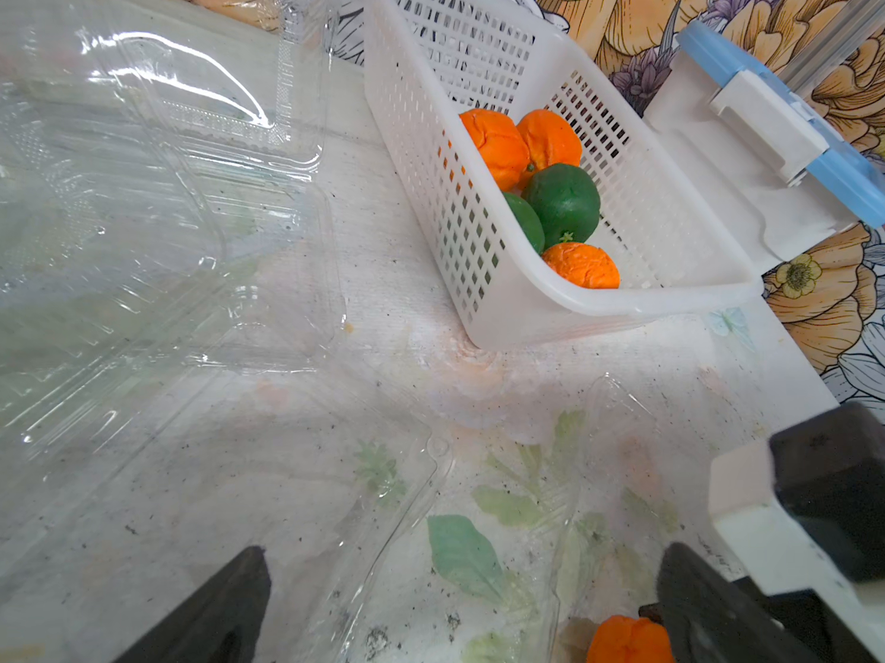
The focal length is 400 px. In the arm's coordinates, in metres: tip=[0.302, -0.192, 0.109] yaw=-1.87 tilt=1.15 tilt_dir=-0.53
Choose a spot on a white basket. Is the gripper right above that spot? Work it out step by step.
White basket: at (456, 55)
Spot straight below the gripper: (363, 607)
Offset right in the image: about 0.012 m
Offset up in the image: about 0.419 m
Image right, in the arm's axes = (cos(yaw), sin(yaw)) = (cos(-1.87), sin(-1.87)) = (-0.295, -0.956)
Image up, in the arm's axes = (-sin(yaw), cos(yaw)) = (0.956, -0.295)
Move = offset right * image right + offset up * image up = 0.012 * (-0.295, -0.956) + 0.419 * (0.956, -0.295) = (0.397, -0.135) m
Goal = tip + move = (0.302, -0.192) + (0.397, -0.135) = (0.699, -0.327) m
Length of the move = sqrt(0.397^2 + (-0.135)^2) = 0.419 m
Lined up (within 0.02 m)? 0.419 >= 0.02, so no
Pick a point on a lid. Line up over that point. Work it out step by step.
Lid: at (840, 169)
Spot straight below the gripper: (363, 607)
Offset right in the image: about 0.307 m
Offset up in the image: about 0.284 m
Image right, in the arm's axes = (cos(yaw), sin(yaw)) = (cos(-1.87), sin(-1.87)) = (-0.295, -0.956)
Image up, in the arm's axes = (-sin(yaw), cos(yaw)) = (0.956, -0.295)
Move = offset right * image right + offset up * image up = 0.307 * (-0.295, -0.956) + 0.284 * (0.956, -0.295) = (0.181, -0.377) m
Goal = tip + move = (0.302, -0.192) + (0.181, -0.377) = (0.483, -0.569) m
Length of the move = sqrt(0.181^2 + (-0.377)^2) = 0.418 m
Lined up to begin with (within 0.02 m)? 0.418 >= 0.02, so no
